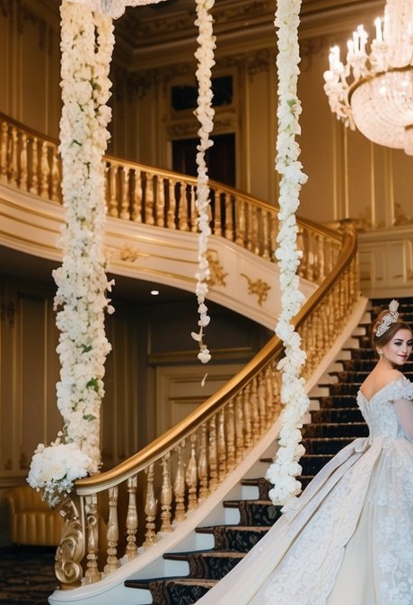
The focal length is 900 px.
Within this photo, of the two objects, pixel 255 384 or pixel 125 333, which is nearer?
pixel 255 384

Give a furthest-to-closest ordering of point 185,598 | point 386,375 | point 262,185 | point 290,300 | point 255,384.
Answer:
point 262,185 > point 255,384 > point 185,598 > point 386,375 > point 290,300

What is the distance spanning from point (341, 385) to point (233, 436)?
1966 millimetres

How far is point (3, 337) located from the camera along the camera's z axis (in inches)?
438

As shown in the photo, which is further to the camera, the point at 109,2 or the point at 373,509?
the point at 109,2

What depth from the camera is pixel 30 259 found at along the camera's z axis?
9.60 metres

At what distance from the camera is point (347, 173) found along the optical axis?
12.2 meters

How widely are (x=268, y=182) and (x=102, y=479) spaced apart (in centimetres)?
813

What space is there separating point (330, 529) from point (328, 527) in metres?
0.02

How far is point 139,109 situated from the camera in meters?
13.7

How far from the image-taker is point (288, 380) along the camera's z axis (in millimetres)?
3427

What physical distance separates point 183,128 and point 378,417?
9.78 meters

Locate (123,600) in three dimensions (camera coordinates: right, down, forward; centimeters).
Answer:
(-48, 173, 521)

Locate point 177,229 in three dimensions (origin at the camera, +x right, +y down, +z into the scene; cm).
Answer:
(-32, -81, 1021)

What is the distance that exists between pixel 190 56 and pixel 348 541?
11032 mm

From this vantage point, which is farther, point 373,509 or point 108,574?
point 108,574

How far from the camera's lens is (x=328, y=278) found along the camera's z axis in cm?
855

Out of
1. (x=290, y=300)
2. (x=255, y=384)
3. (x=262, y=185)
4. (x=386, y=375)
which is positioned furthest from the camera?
(x=262, y=185)

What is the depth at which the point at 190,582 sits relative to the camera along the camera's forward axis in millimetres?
5198

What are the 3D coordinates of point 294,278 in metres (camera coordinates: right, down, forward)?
(0.34, -0.09, 3.48)

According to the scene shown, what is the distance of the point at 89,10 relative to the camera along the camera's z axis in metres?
5.60

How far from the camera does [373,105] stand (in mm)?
7366

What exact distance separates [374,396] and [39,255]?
5748mm
